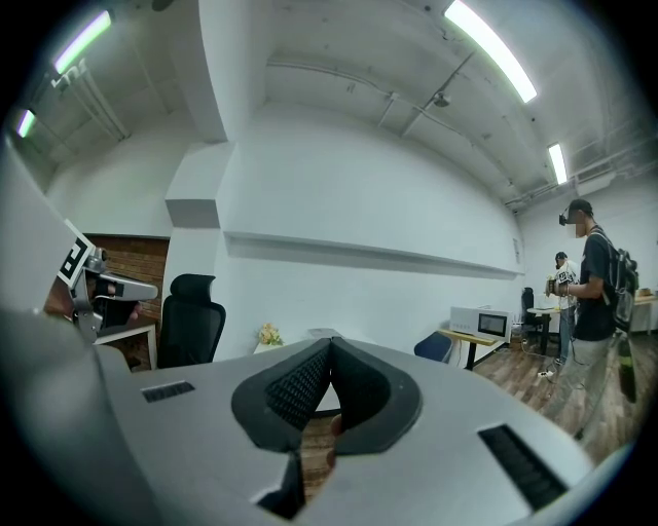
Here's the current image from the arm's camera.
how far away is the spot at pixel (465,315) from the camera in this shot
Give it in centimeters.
Looks like 111.4 cm.
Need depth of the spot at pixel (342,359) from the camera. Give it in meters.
Roughly 0.091 m.
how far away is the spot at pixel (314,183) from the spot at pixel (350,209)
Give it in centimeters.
Approximately 34.3 cm.
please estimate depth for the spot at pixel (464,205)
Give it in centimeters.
I'd estimate 158.5 cm.
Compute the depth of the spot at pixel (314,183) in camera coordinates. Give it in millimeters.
Depth: 1114 mm.
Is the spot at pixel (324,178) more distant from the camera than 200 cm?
No.
